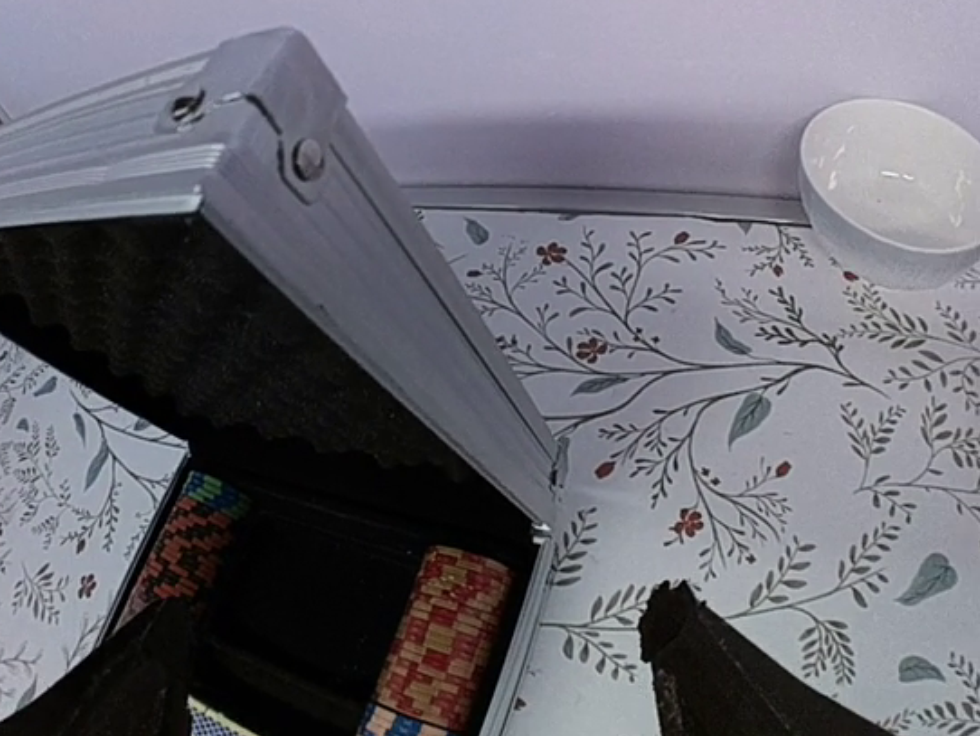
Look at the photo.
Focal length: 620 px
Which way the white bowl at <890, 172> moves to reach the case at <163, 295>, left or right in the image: left.
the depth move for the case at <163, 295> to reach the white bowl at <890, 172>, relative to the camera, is farther
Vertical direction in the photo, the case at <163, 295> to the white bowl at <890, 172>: up.
